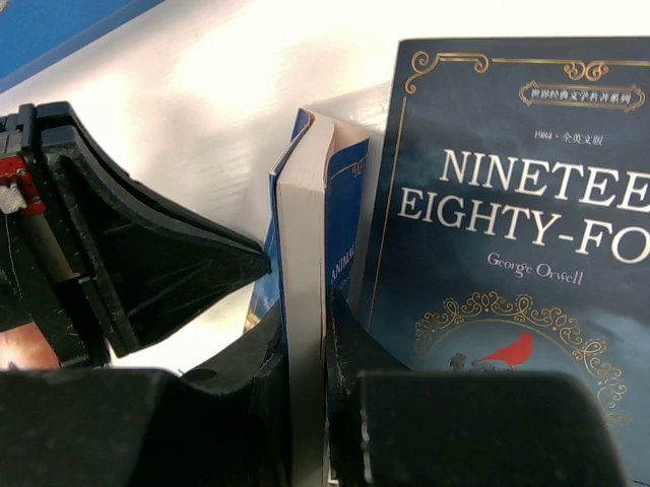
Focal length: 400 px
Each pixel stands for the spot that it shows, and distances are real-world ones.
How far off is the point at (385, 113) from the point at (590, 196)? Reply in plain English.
About 9.7cm.
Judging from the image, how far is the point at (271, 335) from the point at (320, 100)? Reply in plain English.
~14.0cm
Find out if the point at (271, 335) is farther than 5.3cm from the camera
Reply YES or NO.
YES.
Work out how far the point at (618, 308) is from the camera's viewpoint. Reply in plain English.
Close to 14.9cm.
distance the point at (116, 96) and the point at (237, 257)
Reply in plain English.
16.5cm
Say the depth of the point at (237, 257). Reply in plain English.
It's roughly 20.8cm from the lens.
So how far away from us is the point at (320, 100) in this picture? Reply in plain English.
Roughly 20.0cm from the viewpoint.
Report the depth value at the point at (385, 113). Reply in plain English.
It's roughly 19.6cm from the lens.
